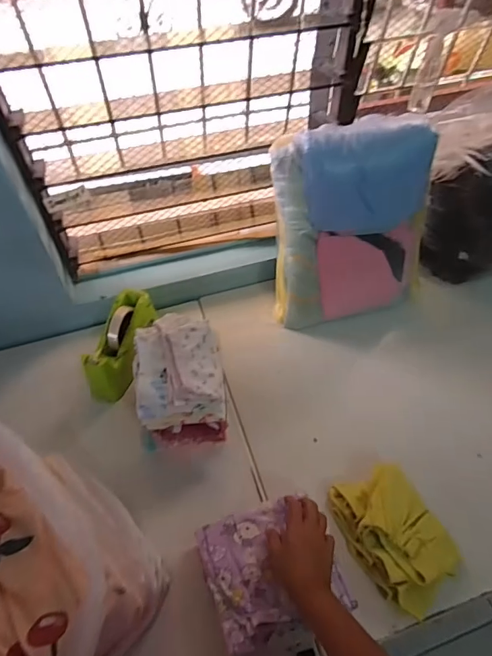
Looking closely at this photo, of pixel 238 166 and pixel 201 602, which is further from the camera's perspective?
pixel 238 166

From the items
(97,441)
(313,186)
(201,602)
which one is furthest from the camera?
(97,441)

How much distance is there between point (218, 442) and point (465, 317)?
1.889ft

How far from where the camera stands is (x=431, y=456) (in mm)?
765

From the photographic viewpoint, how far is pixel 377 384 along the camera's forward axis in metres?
0.864

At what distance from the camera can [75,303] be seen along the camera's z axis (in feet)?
2.913

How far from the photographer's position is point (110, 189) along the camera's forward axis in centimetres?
86.4

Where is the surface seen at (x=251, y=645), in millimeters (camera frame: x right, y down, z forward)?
(6, 396, 523)

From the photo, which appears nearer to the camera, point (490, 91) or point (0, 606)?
point (0, 606)

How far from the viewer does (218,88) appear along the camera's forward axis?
31.60 inches

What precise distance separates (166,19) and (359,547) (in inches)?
38.74

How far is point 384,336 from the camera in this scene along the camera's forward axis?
0.882 metres

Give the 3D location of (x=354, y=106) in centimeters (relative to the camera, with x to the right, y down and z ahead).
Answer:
(20.8, -42.5, 80.6)

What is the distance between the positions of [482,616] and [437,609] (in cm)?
76.1

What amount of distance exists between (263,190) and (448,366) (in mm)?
559

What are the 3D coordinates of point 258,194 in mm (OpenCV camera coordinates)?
(29, -314, 990)

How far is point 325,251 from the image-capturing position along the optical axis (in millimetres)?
845

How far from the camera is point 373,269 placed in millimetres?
866

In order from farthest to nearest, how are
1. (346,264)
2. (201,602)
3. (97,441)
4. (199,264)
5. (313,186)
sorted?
(199,264)
(346,264)
(97,441)
(313,186)
(201,602)

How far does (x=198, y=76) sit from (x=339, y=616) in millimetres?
1009

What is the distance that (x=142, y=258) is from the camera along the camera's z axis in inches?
37.37

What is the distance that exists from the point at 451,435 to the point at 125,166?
2.658ft

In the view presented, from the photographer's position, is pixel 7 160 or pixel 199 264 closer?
pixel 7 160
